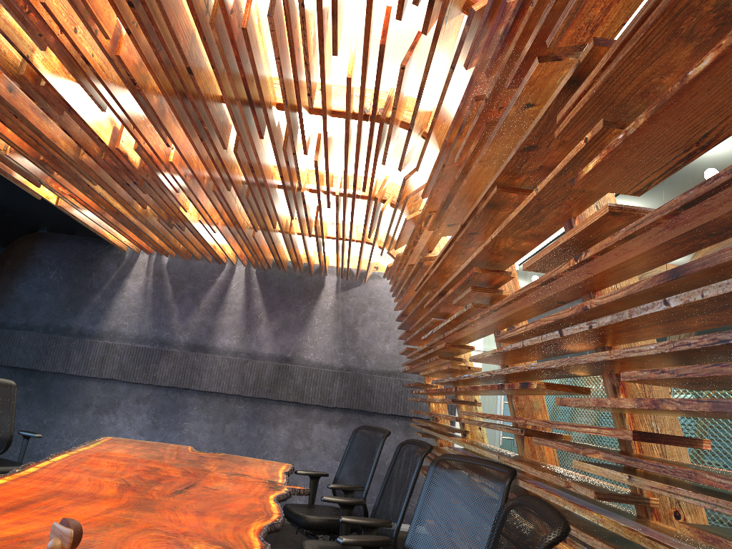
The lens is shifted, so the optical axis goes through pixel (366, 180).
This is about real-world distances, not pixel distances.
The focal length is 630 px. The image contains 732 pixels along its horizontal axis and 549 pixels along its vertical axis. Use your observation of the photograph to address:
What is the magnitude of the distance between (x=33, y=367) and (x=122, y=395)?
1191 mm

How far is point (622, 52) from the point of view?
1443 mm

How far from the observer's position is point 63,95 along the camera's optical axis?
3.75 meters

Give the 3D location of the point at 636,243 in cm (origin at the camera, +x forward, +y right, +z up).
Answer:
(158, 68, -16)

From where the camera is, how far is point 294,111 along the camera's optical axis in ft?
12.5

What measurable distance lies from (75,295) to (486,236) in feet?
22.5

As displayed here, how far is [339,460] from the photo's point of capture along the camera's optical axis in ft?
25.5

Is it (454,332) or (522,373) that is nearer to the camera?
(522,373)

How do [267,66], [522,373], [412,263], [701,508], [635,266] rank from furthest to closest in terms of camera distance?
1. [412,263]
2. [267,66]
3. [522,373]
4. [701,508]
5. [635,266]

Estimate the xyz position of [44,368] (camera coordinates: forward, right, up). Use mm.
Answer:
(7960, -4080, -2388)

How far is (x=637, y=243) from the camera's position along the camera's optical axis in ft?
5.17

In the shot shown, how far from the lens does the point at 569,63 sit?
201 cm

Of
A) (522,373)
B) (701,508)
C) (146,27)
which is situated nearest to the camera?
(701,508)

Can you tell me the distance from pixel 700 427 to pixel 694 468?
2.00m

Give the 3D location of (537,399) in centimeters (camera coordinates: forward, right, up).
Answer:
(338, 93, -118)

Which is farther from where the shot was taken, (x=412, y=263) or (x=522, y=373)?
(x=412, y=263)

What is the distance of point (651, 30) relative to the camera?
1.32 meters

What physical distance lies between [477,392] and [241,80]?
2247 mm

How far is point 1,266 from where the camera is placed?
8.38 m

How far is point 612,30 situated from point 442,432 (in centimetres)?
444

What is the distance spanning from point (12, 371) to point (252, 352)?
302 cm

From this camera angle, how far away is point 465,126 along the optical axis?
2.96 m
